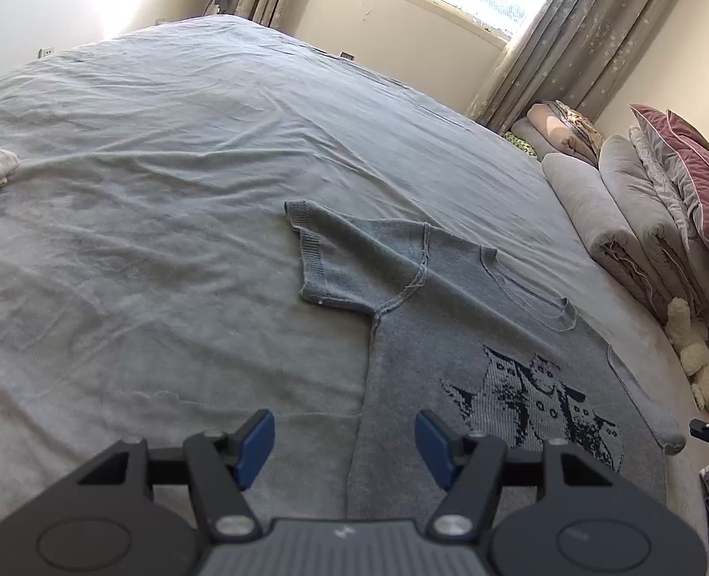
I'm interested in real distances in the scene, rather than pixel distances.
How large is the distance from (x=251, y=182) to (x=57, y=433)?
0.315m

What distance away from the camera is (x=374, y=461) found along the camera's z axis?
218mm

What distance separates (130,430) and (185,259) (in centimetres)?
14.8

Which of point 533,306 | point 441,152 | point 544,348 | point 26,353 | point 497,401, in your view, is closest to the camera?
point 26,353

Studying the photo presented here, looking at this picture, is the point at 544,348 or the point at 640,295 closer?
the point at 544,348

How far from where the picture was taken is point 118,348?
0.655ft

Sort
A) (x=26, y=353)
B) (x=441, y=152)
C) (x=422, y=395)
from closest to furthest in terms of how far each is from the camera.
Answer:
(x=26, y=353) < (x=422, y=395) < (x=441, y=152)

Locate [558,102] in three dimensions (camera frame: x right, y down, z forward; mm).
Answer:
(1229, -1158, 1813)

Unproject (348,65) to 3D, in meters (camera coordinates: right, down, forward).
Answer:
(-0.016, -0.799, 1.163)

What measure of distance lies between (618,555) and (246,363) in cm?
22.7

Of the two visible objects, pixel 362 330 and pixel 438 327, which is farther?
pixel 438 327

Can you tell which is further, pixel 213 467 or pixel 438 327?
pixel 438 327

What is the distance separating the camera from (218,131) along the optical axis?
45.1 cm

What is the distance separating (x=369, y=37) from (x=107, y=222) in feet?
7.659

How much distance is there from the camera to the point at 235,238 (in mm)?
319

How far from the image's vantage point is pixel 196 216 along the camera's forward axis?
1.045 feet

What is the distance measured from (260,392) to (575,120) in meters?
2.127

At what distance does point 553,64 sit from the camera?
5.810 feet

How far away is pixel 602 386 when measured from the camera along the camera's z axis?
409 mm

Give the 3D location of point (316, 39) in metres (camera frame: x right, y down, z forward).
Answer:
(-0.232, -1.625, 2.023)

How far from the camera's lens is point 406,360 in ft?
0.969

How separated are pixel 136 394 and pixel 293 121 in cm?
50.4

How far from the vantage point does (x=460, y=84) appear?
2.102 m
